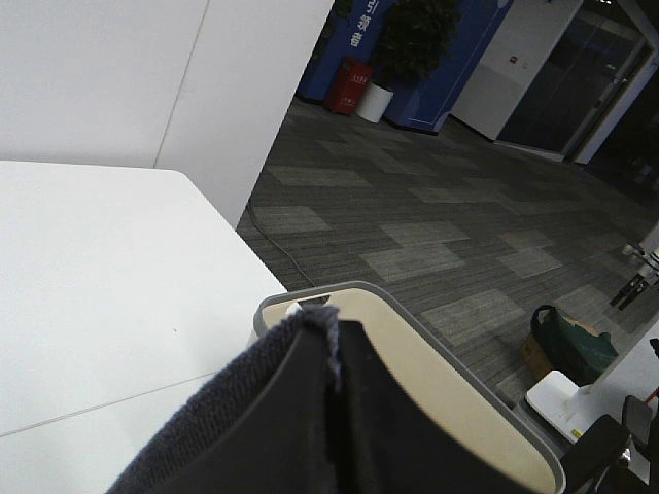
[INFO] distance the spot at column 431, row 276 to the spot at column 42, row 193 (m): 2.48
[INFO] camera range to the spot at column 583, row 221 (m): 5.90
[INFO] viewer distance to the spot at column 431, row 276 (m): 3.11
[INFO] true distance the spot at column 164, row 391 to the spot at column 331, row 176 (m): 3.23
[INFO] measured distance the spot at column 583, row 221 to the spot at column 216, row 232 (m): 5.74
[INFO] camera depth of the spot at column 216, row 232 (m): 1.12
